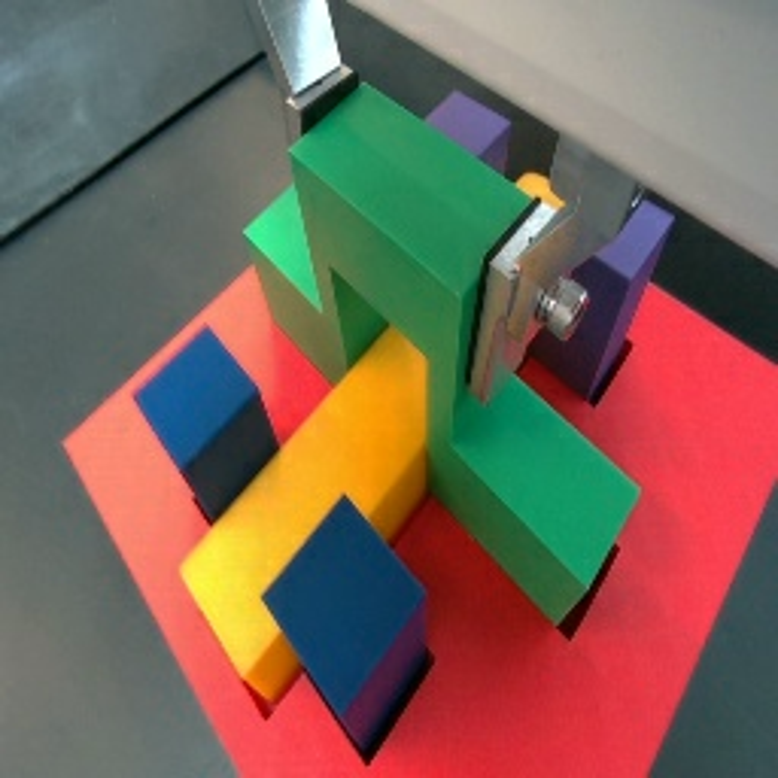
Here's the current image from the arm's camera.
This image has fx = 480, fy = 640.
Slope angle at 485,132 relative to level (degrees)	1 deg
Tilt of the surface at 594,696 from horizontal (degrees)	0 deg
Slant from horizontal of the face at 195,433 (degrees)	2 deg
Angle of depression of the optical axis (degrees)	56 deg
